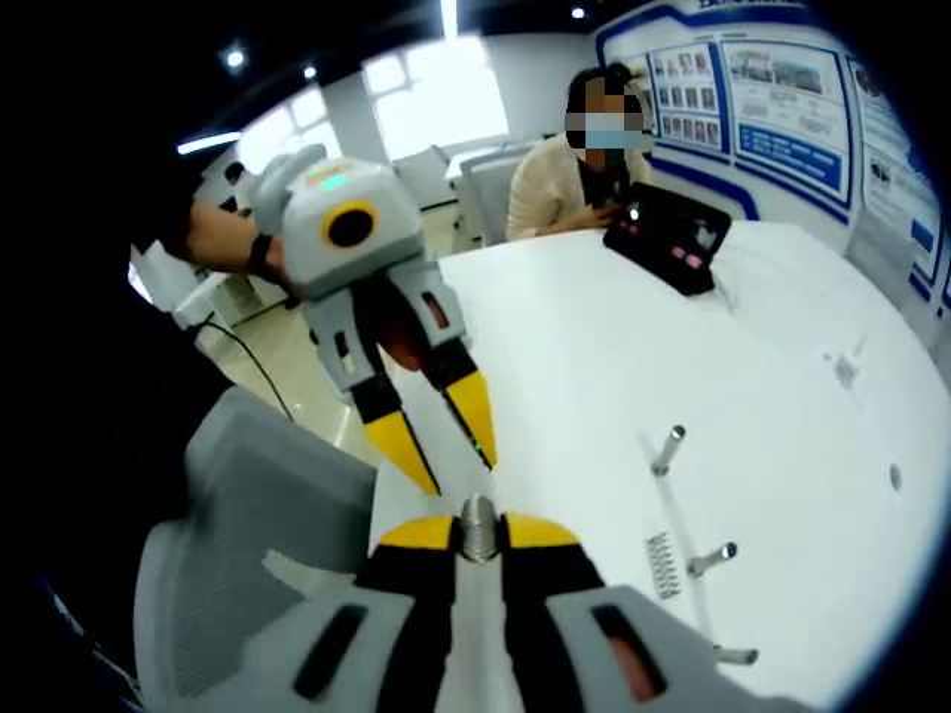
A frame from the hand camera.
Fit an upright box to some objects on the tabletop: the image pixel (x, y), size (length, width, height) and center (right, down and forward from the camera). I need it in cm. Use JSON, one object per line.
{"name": "metal bolt", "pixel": [660, 467], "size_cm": [1.4, 1.0, 5.9], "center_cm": [14.4, 7.4, 19.8]}

